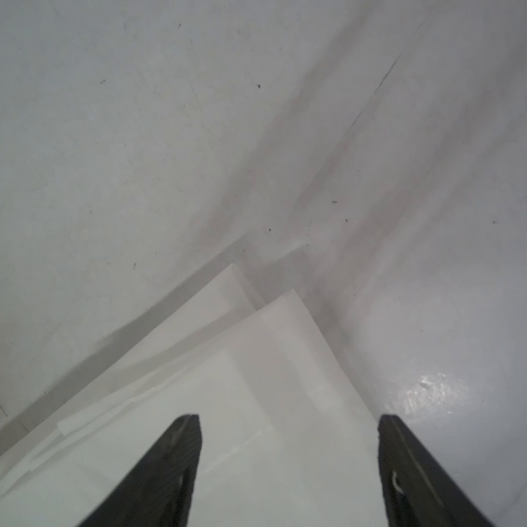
Straight-line range from the fingertips to the raincoat at (242, 433): 0.078 meters.
